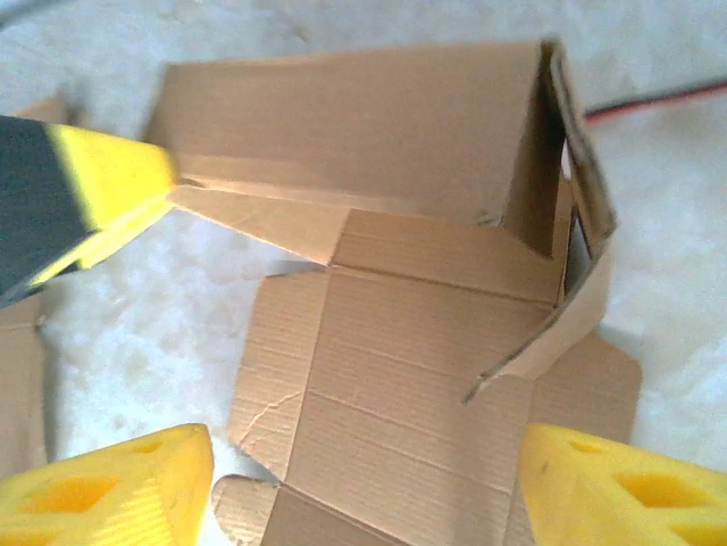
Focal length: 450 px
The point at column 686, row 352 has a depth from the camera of 0.21 m.
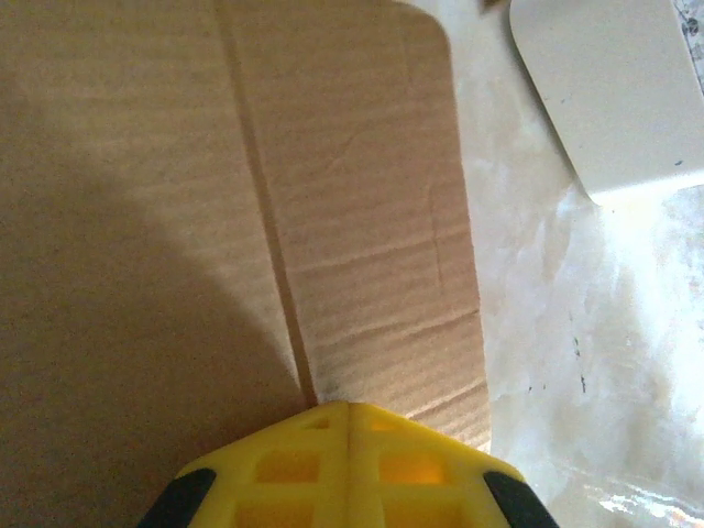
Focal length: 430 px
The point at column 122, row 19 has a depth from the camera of 0.08 m.
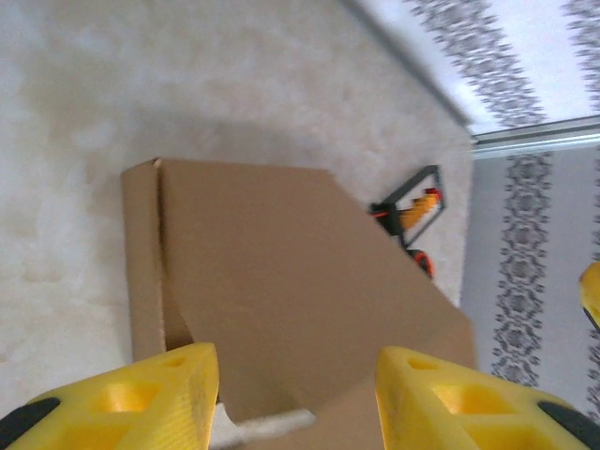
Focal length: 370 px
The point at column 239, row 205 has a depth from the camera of 0.21 m.
